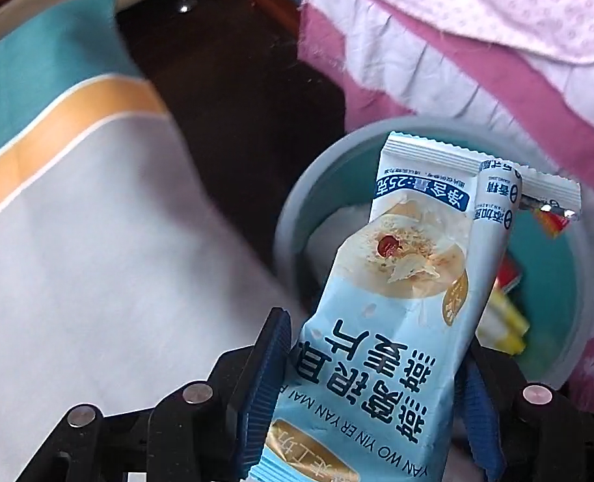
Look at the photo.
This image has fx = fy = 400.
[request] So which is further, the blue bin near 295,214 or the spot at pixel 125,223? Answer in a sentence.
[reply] Of the blue bin near 295,214 and the spot at pixel 125,223, the more distant from the viewpoint is the blue bin near 295,214.
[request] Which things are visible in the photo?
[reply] The photo shows a light blue packet with Chinese text, black gripper jaws, a round teal bin holding colourful items, a grey fabric with teal and orange bands, a pink and white ruffled fabric, and a dark surface.
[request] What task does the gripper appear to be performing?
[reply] The gripper appears to be either dropping a packet into a round bin or lifting it out.
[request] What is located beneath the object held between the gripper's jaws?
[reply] A round, teal container with several colourful items inside is located beneath the held object.
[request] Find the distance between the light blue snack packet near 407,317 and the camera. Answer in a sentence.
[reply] The distance from the camera to the light blue snack packet near 407,317 is 9.8 cm.
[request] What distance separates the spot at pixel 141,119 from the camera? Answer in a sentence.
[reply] The spot at pixel 141,119 is at a depth of 24.4 cm.
